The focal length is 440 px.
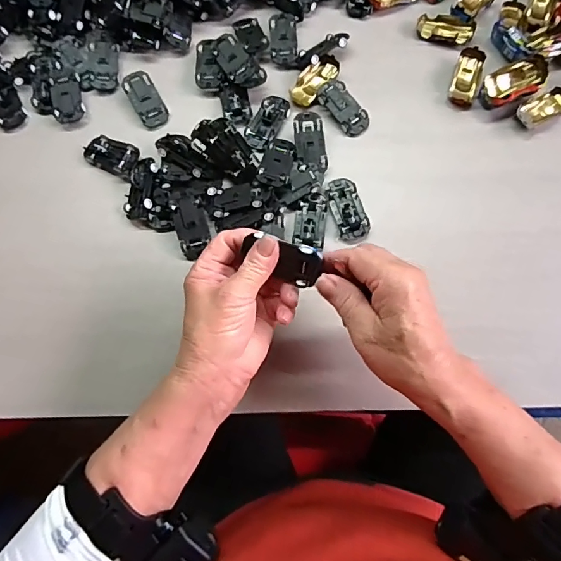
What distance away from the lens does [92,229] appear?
1.448 feet

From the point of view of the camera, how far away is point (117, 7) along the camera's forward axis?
1.527ft

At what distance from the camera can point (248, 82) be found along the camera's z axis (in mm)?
453

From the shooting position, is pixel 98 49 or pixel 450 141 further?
pixel 98 49

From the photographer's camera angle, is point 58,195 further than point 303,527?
Yes

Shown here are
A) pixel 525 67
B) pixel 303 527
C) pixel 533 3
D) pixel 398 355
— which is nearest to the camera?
pixel 398 355

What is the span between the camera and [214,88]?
0.469m

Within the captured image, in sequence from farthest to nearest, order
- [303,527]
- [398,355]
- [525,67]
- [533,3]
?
[533,3] > [525,67] > [303,527] > [398,355]

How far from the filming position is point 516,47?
1.425 ft

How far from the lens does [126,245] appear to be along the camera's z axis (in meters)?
0.435

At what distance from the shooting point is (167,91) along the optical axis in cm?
47.3

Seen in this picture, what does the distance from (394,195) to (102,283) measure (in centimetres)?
29.4

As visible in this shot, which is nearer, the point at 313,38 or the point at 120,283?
the point at 120,283

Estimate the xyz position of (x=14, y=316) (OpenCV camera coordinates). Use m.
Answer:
(-0.242, 0.031, 0.430)

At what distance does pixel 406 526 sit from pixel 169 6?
539mm

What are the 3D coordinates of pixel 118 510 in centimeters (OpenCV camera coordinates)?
(-10.1, 14.5, 30.3)

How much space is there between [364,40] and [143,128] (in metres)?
0.260

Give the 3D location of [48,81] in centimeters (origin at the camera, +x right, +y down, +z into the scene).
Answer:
(-24.7, -21.5, 47.8)

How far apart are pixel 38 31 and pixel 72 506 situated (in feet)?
1.584

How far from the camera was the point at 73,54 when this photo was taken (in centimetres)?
48.8

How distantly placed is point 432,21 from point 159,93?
316mm

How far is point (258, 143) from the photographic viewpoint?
1.485ft

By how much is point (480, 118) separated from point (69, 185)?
17.07 inches
